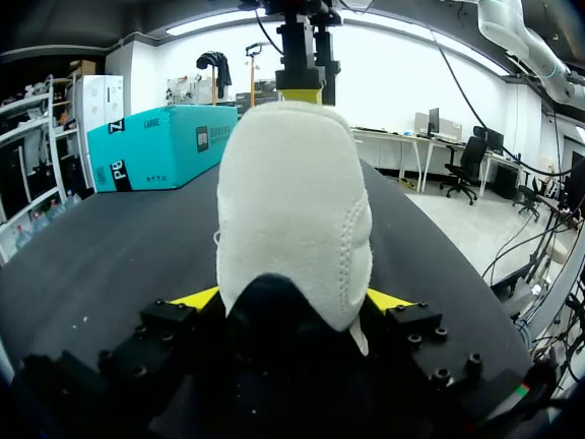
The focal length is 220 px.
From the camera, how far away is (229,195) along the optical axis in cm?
7.4

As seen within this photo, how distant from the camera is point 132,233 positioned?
21.5 cm

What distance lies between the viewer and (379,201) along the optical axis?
306 millimetres

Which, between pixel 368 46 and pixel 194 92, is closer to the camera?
pixel 368 46

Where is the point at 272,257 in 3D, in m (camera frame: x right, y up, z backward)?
(-0.007, -0.013, -0.072)

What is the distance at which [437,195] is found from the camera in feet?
7.984

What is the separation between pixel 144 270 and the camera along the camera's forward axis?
0.520ft

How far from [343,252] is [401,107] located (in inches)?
135.28

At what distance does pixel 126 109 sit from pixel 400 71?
4.110m

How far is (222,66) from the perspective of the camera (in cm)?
195.2

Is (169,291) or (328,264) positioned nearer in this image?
(328,264)

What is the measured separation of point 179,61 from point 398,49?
3.454 metres

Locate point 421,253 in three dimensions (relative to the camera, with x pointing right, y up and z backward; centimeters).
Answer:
(13.2, -3.5, -18.8)

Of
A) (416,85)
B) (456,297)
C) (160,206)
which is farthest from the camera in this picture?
(416,85)

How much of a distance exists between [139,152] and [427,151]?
3480 mm

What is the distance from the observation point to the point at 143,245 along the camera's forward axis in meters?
0.193

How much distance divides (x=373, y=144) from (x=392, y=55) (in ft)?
4.984

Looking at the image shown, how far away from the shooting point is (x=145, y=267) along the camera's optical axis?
0.163 m

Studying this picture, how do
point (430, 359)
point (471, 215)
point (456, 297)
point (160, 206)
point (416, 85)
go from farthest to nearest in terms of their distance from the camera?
point (416, 85) > point (471, 215) > point (160, 206) > point (456, 297) > point (430, 359)

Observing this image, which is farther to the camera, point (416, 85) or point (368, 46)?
point (416, 85)

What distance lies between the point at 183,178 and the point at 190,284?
282 mm

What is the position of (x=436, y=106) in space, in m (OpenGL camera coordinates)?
(2.314, 1.796, -2.497)

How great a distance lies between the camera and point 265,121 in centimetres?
7.0
